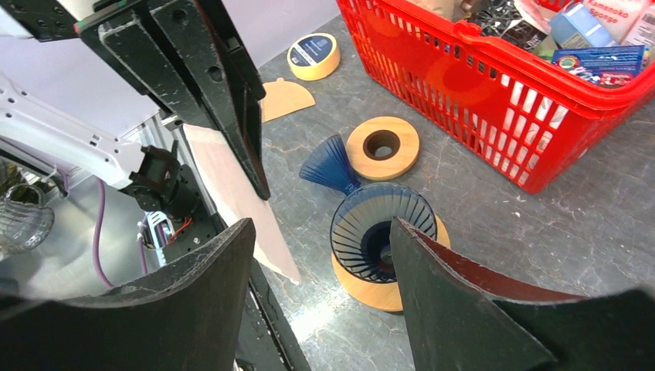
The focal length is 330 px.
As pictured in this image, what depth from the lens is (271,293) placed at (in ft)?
1.684

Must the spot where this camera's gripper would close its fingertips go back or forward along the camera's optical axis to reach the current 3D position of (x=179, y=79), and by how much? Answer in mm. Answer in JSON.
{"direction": "forward", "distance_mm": 34}

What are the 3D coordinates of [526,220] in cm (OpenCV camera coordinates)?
(27.4, 4.7, 45.2)

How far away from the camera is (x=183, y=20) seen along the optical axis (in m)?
0.167

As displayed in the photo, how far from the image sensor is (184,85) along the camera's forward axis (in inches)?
7.31

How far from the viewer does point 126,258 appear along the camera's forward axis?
24.21 inches

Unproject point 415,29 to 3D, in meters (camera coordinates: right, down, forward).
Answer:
(0.108, -0.190, 0.402)

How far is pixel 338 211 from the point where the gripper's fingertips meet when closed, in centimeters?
17.2

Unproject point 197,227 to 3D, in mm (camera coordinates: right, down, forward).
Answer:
(-228, 74, 589)

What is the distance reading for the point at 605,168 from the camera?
456mm

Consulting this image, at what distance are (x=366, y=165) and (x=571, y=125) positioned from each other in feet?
0.937

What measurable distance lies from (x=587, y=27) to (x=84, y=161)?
28.36 inches

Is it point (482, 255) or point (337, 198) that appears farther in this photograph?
point (337, 198)

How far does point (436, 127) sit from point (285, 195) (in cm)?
28.4

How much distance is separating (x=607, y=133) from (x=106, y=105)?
0.925m

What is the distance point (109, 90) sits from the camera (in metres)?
0.713

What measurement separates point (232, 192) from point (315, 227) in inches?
13.81

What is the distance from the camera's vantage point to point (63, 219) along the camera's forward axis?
0.714 metres

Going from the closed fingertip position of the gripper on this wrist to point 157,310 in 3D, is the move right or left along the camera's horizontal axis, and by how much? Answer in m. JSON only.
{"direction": "left", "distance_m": 0.030}

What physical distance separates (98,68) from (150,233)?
35.7cm

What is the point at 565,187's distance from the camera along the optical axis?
459 mm

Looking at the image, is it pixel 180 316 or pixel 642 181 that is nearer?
pixel 180 316

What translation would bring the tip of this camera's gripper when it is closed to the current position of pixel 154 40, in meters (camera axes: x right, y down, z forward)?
(-0.086, -0.092, 0.020)

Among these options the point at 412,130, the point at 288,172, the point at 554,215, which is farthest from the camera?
the point at 288,172

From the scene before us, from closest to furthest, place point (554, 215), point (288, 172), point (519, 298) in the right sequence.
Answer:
point (519, 298), point (554, 215), point (288, 172)

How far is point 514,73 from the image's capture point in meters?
0.300
